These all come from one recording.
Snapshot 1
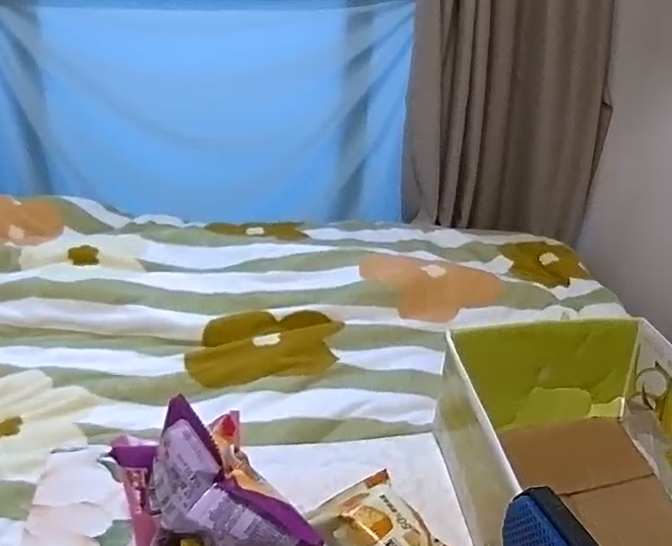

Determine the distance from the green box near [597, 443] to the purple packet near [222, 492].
1.6 feet
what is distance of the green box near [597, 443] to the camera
2.2 feet
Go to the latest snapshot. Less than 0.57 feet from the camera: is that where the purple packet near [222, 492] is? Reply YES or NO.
NO
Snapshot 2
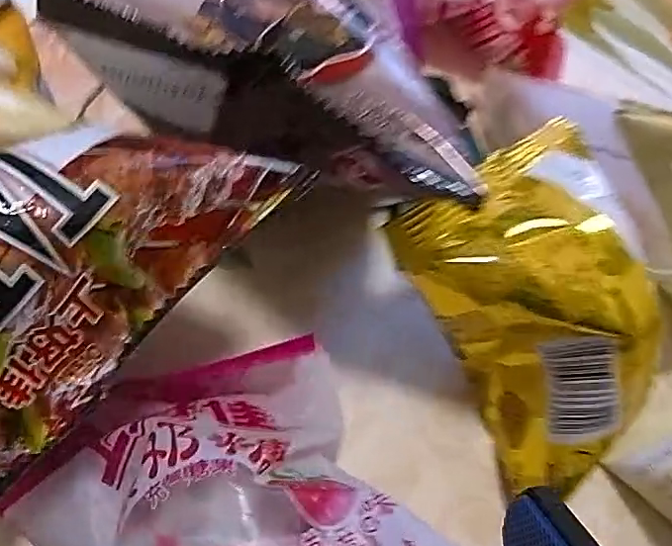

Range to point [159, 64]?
0.5 feet
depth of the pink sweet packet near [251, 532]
0.4 feet
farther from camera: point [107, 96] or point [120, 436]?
point [107, 96]
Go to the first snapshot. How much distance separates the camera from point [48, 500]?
1.7 feet
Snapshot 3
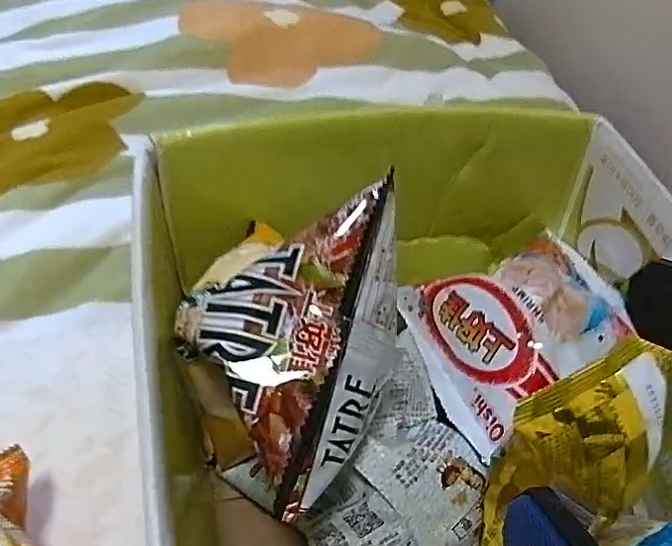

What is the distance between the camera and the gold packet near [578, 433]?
0.7 feet
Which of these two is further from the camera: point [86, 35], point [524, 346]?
point [86, 35]
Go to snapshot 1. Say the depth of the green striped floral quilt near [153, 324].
3.8 feet
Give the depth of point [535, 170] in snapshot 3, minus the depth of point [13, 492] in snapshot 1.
-1.3 feet
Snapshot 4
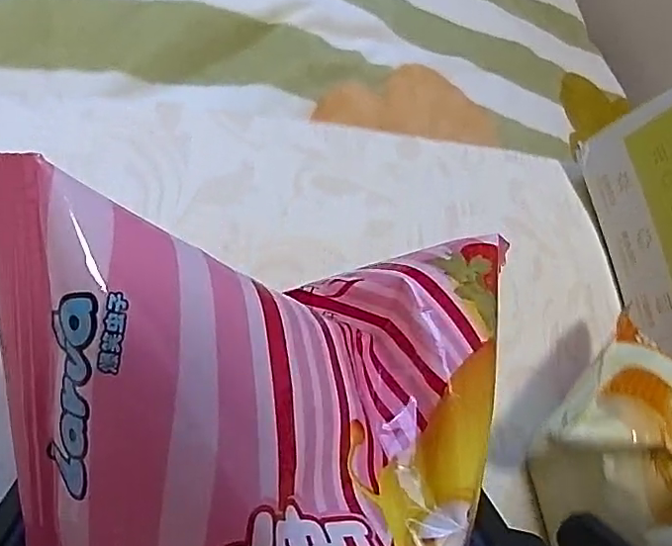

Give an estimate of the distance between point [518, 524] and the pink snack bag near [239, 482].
0.6 feet
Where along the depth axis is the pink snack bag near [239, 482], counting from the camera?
0.2 feet
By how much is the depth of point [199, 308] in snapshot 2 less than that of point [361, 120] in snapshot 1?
4.8 feet
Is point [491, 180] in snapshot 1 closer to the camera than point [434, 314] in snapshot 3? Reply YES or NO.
NO
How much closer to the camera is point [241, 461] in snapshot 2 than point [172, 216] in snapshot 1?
5.1 feet
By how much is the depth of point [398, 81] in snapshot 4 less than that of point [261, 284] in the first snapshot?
2.4 feet
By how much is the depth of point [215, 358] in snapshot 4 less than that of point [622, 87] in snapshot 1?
4.1 feet
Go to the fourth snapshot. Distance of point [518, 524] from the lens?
0.7 feet
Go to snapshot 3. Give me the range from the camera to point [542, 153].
1.2 feet
